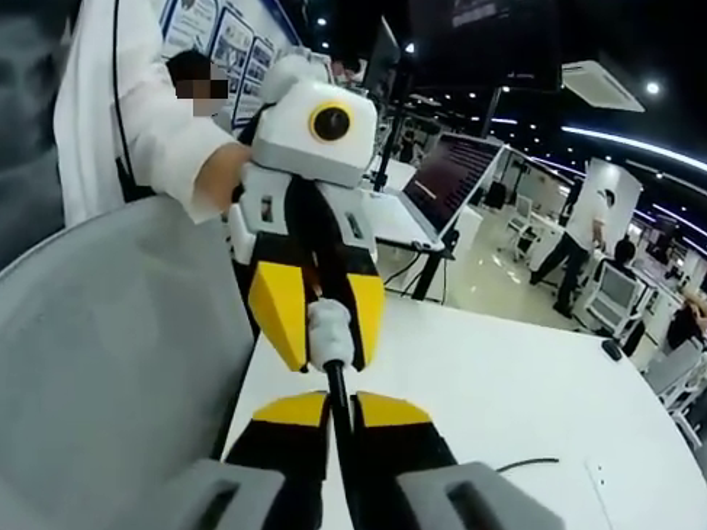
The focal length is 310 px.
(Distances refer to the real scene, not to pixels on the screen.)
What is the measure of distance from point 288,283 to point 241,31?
323.8cm

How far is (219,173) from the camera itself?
9.56 inches

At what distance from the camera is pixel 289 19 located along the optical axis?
3108 mm

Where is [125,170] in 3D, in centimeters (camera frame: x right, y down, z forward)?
(-24.1, -9.9, 24.7)

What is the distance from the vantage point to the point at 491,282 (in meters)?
3.138

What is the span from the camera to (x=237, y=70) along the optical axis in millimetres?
2457

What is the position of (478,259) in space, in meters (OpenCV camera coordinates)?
(1.594, -0.069, 3.686)

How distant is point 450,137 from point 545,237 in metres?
3.732

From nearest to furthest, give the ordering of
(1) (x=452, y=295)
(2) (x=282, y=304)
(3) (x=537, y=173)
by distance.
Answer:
1. (2) (x=282, y=304)
2. (1) (x=452, y=295)
3. (3) (x=537, y=173)

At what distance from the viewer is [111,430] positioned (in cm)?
16.6

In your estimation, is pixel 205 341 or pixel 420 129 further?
pixel 420 129

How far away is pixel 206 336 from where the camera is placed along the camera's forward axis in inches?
12.97

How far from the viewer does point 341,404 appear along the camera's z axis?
11.2cm

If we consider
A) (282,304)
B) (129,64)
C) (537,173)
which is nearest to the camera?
(282,304)

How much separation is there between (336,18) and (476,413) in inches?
182.48

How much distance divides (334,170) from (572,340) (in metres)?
0.919

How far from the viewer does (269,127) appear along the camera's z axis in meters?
0.170

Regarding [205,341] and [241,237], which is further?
[205,341]

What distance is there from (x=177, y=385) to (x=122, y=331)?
0.091 meters

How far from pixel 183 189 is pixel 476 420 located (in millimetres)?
495

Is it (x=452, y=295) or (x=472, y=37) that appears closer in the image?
(x=472, y=37)

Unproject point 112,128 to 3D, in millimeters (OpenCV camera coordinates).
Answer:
(-244, -138, 215)

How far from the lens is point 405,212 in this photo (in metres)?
0.754
